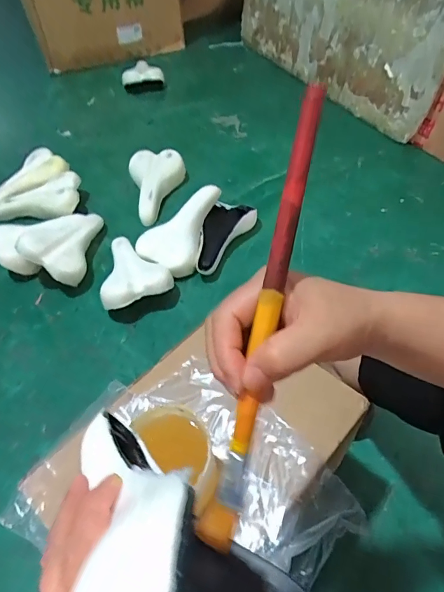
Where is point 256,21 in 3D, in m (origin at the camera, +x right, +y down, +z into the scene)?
(0.124, -1.002, 1.509)

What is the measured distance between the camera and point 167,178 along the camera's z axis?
1135mm

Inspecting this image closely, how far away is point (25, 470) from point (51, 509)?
14.21 inches

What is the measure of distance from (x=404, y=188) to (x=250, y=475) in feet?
3.246

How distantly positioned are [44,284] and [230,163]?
0.675 meters

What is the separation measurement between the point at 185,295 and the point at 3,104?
1.116 metres

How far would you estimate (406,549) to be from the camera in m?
0.614

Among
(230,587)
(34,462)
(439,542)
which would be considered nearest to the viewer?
(230,587)

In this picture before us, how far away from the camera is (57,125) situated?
1.392 meters

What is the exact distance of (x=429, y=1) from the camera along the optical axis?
3.775ft

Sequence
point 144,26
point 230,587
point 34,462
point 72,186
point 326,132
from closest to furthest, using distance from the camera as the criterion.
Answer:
point 230,587 < point 34,462 < point 72,186 < point 326,132 < point 144,26

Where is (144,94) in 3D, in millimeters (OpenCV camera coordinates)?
(-282, -729, 1495)

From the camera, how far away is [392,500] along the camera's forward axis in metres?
0.667

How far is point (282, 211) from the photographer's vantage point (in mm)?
242

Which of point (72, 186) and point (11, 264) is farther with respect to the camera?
point (72, 186)

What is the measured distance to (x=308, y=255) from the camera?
103.0cm

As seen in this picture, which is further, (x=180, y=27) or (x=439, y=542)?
(x=180, y=27)

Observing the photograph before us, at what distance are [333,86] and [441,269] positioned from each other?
874 millimetres

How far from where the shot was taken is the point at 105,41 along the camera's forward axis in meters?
1.559

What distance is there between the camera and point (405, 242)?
103.9cm

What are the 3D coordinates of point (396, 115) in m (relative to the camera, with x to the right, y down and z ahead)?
(0.555, -0.573, 1.312)

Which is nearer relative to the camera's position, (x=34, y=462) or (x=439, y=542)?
(x=439, y=542)

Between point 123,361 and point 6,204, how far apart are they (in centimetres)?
56.9
